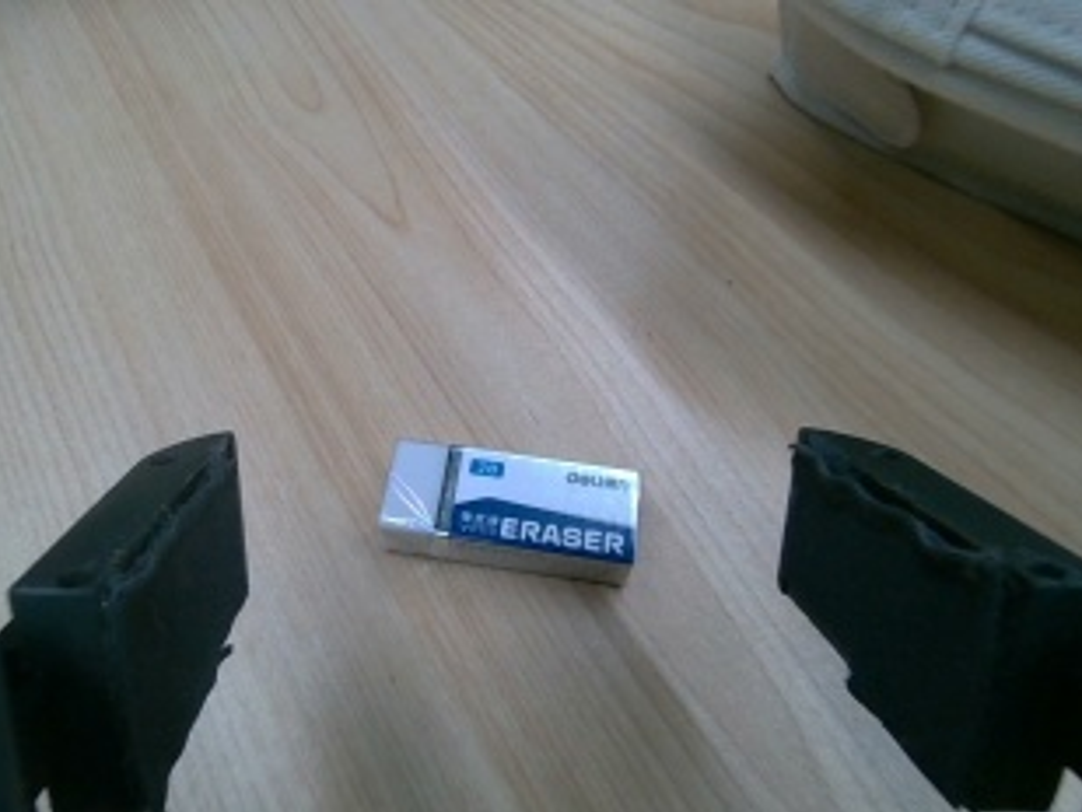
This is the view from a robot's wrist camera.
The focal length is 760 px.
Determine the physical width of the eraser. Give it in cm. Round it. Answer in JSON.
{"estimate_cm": 2}
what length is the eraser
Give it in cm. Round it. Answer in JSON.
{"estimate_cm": 4}
